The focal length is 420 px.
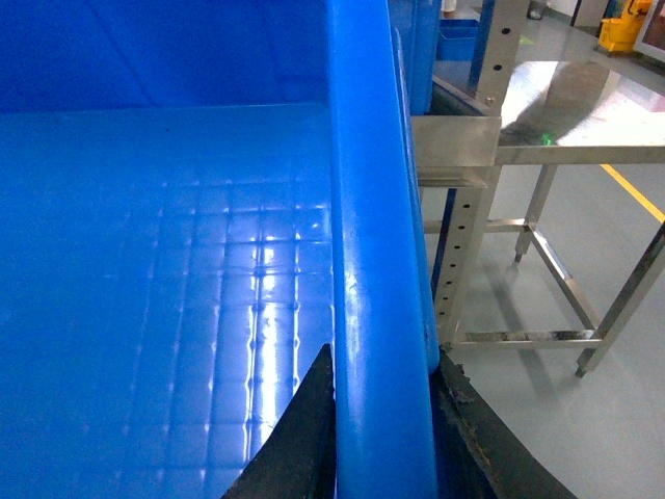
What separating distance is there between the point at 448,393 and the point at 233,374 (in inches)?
6.73

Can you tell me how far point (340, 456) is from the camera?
6.7cm

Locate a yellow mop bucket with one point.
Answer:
[629, 25]

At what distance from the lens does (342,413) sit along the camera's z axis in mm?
70

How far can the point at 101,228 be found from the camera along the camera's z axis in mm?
258

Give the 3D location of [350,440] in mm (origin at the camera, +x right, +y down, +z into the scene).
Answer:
(2, 29, 66)

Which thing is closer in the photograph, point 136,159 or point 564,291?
point 136,159

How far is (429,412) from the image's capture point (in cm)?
6.8

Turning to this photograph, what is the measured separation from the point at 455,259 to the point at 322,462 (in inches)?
33.07

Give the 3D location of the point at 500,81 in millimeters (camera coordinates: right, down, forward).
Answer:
(248, -274, 644)

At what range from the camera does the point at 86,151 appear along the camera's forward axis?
27.8 cm

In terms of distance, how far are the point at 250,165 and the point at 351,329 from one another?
0.22 metres

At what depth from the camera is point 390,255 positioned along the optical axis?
7.9 centimetres

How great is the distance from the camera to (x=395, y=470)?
0.06 m

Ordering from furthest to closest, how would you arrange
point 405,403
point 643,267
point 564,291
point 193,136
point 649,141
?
point 564,291 > point 643,267 > point 649,141 > point 193,136 > point 405,403

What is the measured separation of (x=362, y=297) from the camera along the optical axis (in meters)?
0.08

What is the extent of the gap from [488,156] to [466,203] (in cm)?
21.8
